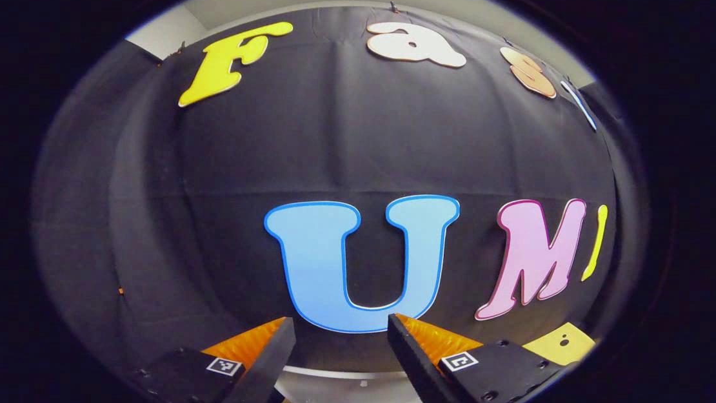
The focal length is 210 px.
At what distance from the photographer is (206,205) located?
0.354 metres

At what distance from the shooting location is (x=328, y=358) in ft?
1.260

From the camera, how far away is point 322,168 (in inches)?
13.17

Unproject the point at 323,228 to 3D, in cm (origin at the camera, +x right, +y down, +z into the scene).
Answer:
(-5.7, 5.0, 33.6)

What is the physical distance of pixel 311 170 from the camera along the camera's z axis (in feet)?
1.101

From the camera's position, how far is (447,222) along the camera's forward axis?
1.082 feet

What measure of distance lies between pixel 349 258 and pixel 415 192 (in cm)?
16.6

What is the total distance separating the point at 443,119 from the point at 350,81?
18.4cm

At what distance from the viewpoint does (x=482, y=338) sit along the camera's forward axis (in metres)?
0.355

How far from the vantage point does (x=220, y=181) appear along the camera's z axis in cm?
34.8

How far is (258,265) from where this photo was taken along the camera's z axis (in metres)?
0.352

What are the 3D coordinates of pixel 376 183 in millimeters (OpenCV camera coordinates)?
(30, -33, 334)

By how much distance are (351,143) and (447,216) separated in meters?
0.212

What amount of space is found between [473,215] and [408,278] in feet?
0.574

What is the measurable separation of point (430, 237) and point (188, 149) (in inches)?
21.83

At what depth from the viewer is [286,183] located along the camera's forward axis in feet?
1.112

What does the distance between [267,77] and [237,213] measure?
0.332 metres

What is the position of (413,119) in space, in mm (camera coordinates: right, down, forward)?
(98, -162, 327)

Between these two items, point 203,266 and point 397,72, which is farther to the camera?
point 203,266
